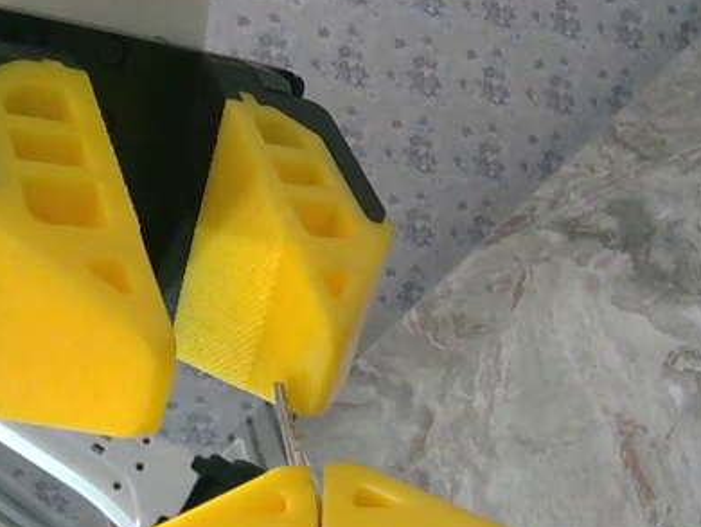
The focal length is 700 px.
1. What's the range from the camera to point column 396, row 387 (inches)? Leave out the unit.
26.8
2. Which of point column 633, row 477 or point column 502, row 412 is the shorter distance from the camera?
point column 633, row 477
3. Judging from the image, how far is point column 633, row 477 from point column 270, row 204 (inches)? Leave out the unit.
15.8
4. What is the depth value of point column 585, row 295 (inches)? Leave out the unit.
23.5
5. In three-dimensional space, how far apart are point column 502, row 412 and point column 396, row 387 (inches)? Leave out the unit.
5.5
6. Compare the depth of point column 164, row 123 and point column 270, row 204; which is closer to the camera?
point column 270, row 204
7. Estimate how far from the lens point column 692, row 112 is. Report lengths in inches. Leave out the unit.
26.9
